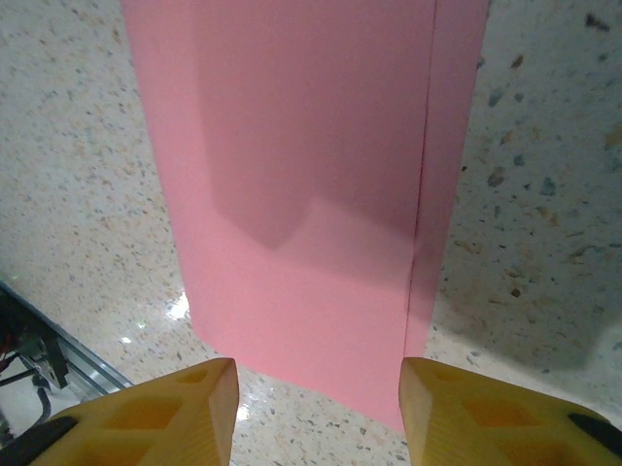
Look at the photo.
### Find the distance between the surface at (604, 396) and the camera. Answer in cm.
8.6 centimeters

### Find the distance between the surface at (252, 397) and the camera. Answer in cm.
17.4 centimeters

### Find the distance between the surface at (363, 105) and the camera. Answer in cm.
9.0 centimeters

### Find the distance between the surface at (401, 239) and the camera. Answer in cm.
9.9 centimeters

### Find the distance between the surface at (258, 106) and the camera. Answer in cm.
10.7 centimeters

